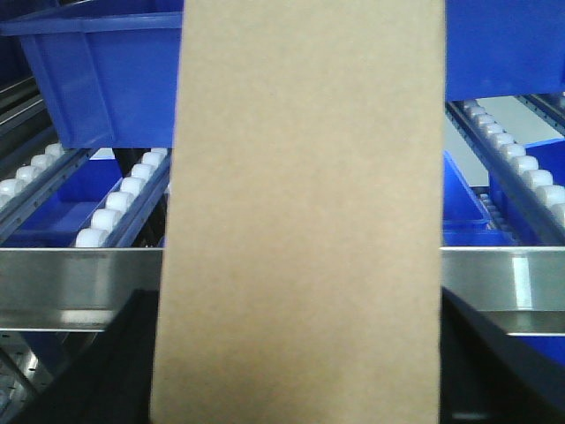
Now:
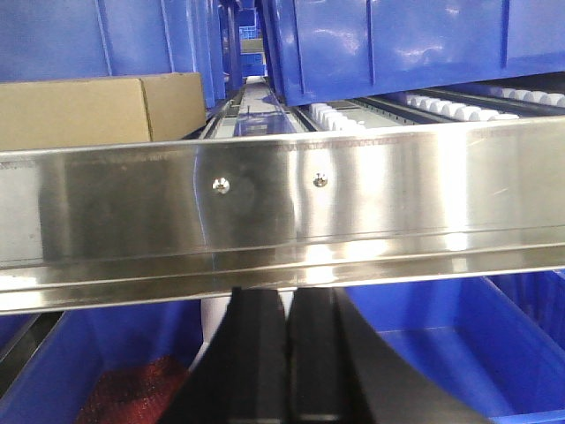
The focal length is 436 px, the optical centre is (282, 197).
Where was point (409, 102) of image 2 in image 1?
[465, 110]
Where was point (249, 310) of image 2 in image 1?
on the gripper
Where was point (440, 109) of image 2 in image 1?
[489, 137]
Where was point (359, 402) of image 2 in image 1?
on the gripper
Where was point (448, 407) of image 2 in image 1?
on the gripper
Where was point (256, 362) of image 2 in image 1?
on the gripper
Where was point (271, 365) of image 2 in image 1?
on the gripper
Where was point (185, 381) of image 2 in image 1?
on the gripper
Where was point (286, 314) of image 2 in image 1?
on the gripper
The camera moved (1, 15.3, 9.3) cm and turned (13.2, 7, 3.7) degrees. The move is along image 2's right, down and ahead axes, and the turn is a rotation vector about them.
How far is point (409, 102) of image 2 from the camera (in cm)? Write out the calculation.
Match in image 1: (465, 110)
Lens distortion: small
Corrected for the turn = (465, 110) rotated by (-13.2, -7, -3.7) degrees = (399, 204)
Disparity in y = 204 − 102 = 102 px
Pixels from centre = 204 − 197 = 7 px
Depth = (focal length × move down − pixels from centre × move ahead) ÷ disparity = (436 × 15.3 − 7 × 9.3) ÷ 102 = (6670.8 − 65.1) ÷ 102 = 6605.7 ÷ 102 = 64.8 cm
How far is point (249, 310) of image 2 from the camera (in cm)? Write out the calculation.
Match in image 1: it moves with the camera, so can't triangulate
Estimated depth ≈ 9.6 cm
